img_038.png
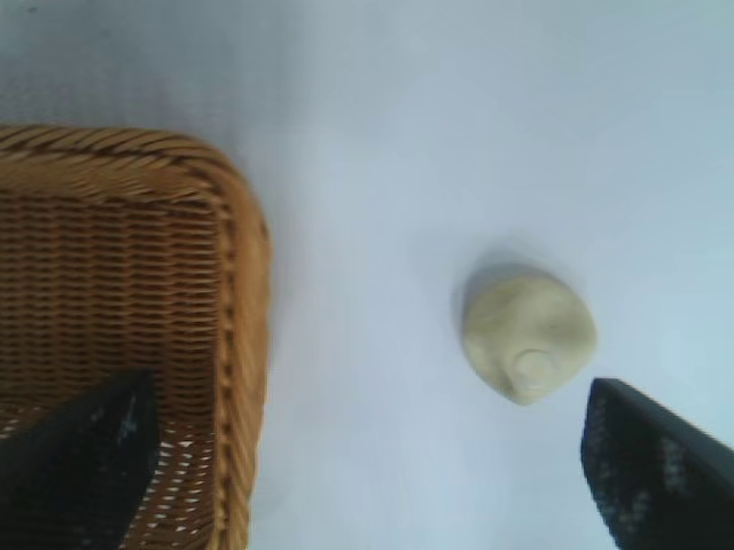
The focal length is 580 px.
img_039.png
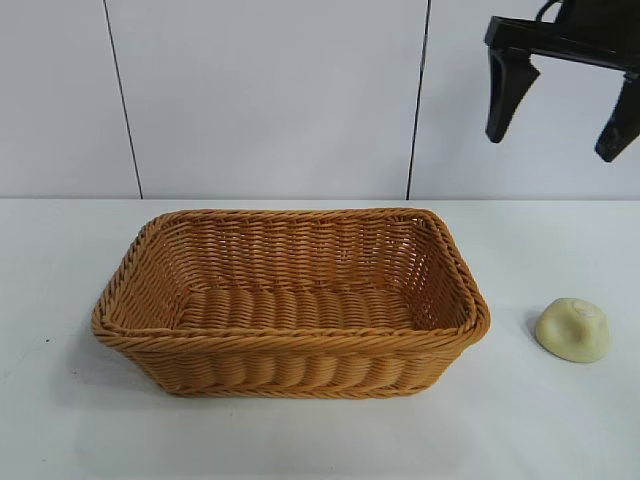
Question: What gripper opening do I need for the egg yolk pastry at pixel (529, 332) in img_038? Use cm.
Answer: I'd say 6.1 cm.

